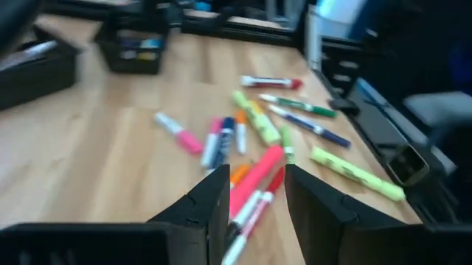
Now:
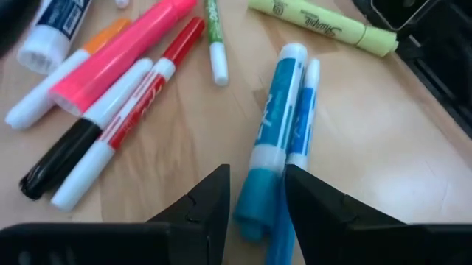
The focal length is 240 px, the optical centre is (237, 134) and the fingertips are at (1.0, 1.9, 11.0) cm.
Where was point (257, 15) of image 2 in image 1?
[315, 164]
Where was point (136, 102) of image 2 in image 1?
[256, 216]
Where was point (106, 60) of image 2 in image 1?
[242, 191]
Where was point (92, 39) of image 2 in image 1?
[232, 175]
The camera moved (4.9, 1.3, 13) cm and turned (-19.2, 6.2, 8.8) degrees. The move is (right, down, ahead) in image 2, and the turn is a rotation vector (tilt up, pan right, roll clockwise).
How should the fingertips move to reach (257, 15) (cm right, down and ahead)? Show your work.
Match in image 1: (315, 164)
Lens distortion: small
With the camera's turn undone = (315, 164) rotated by (19.2, -6.2, -8.8) degrees = (286, 73)
Shift in y = 73 - 15 = 58 px
Pixels from centre = 73 - 134 = -61 px
Depth = (focal length · move down - pixels from centre · move ahead) / shift = (240 · 1.3 - (-61) · 13) / 58 = (312 - (-793)) / 58 = 1105 / 58 = 19.1 cm
Right of the camera = (x - centre x) · depth / focal length = (257 - 237) · 19.1 / 240 = 1.6 cm
Down from the camera = (y - centre y) · depth / focal length = (15 - 134) · 19.1 / 240 = -9.5 cm
Offset = (right, down, depth) - fingertips = (1.6, -9.5, 19.1) - (1.0, 1.9, 11.0) = (0.6, -11.4, 8.1) cm
Would the fingertips close on that exact spot? no
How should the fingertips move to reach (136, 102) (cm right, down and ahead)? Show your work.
Match in image 1: (256, 216)
Lens distortion: small
With the camera's turn undone = (256, 216) rotated by (19.2, -6.2, -8.8) degrees = (235, 131)
Shift in x = 235 - 136 = 99 px
Pixels from centre = 235 - 237 = -2 px
Depth = (focal length · move right - pixels from centre · move ahead) / shift = (240 · 4.9 - (-2) · 13) / 99 = (1176 - (-26)) / 99 = 1202 / 99 = 12.1 cm
Right of the camera = (x - centre x) · depth / focal length = (136 - 237) · 12.1 / 240 = -5.1 cm
Down from the camera = (y - centre y) · depth / focal length = (102 - 134) · 12.1 / 240 = -1.6 cm
Offset = (right, down, depth) - fingertips = (-5.1, -1.6, 12.1) - (1.0, 1.9, 11.0) = (-6.1, -3.5, 1.1) cm
Would the fingertips close on that exact spot? no
